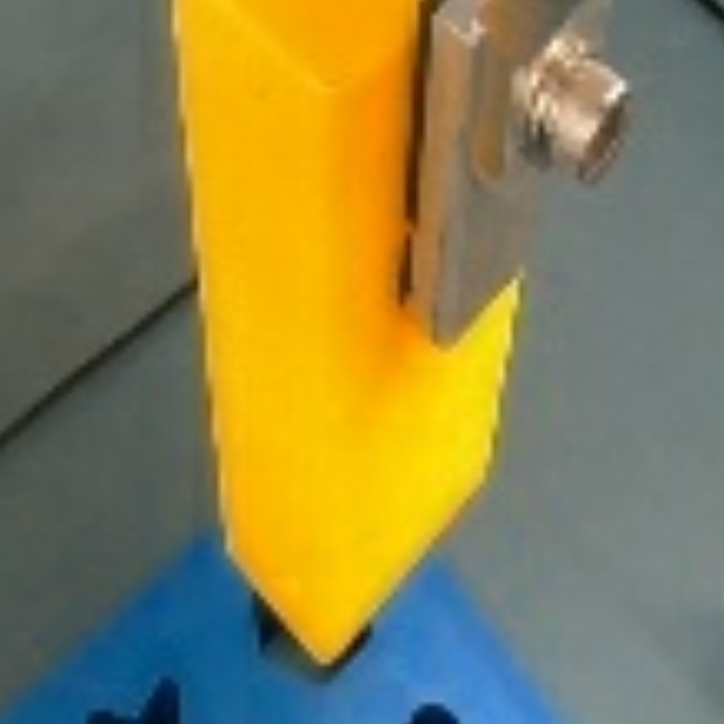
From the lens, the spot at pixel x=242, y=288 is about 5.7 inches away.
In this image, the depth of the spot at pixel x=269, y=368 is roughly 5.9 inches.
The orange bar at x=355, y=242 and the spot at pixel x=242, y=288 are 0.9 inches apart.
